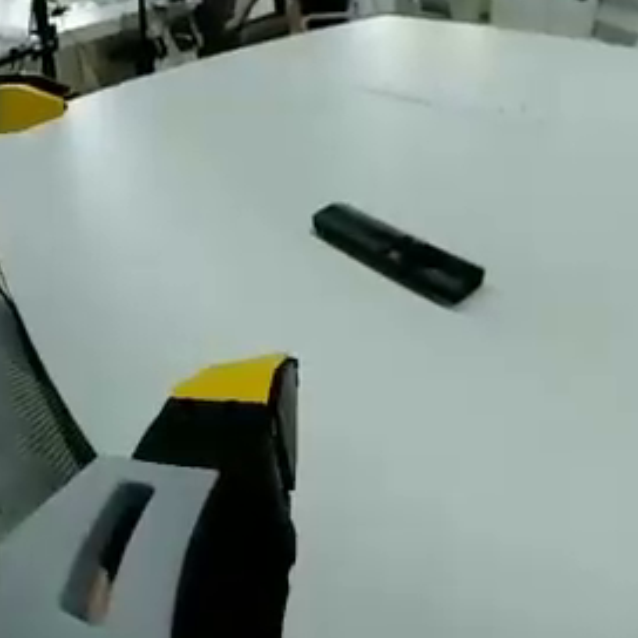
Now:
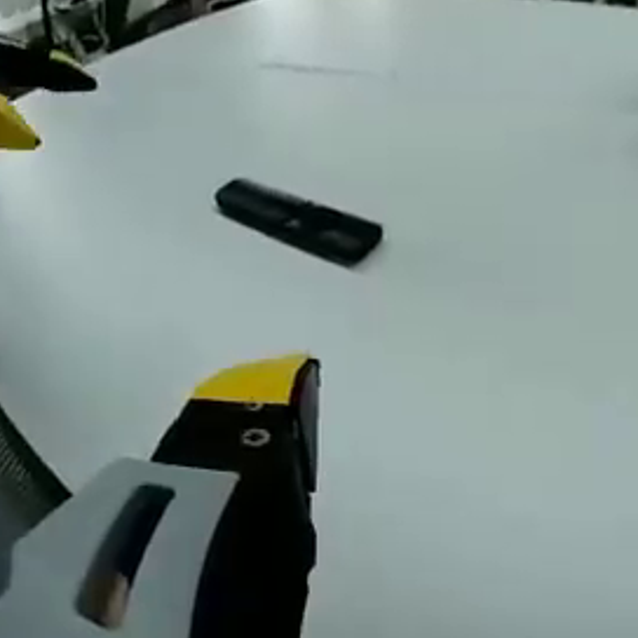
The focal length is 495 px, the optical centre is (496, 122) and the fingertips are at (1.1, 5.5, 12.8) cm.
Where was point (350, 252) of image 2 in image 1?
[451, 292]
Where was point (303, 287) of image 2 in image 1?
[400, 321]
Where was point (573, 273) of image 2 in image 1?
out of view
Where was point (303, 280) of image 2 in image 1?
[401, 314]
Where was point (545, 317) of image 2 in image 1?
out of view
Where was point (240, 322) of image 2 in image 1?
[330, 349]
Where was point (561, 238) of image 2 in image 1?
out of view
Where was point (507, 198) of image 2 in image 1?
[610, 252]
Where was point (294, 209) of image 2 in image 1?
[394, 242]
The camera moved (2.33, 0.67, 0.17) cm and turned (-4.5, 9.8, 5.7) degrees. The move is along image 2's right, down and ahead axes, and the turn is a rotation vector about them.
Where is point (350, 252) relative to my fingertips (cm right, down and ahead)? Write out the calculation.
Match in image 1: (451, 292)
Lens distortion: too large to triangulate
Depth ≈ 30.7 cm
Right of the camera ≈ -9.6 cm
Down from the camera ≈ 8.5 cm
Offset = (right, down, depth) − fingertips = (-9.6, 8.5, 30.7) − (1.1, 5.5, 12.8) = (-10.7, 3.0, 17.9) cm
Is that point where the fingertips would close? no
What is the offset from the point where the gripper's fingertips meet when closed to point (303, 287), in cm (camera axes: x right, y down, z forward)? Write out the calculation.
Match in image 1: (400, 321)
Lens distortion: too large to triangulate
Depth ≈ 28.4 cm
Right of the camera ≈ -12.2 cm
Down from the camera ≈ 10.4 cm
Offset = (right, down, depth) − fingertips = (-12.2, 10.4, 28.4) − (1.1, 5.5, 12.8) = (-13.3, 4.9, 15.6) cm
Is that point where the fingertips would close? no
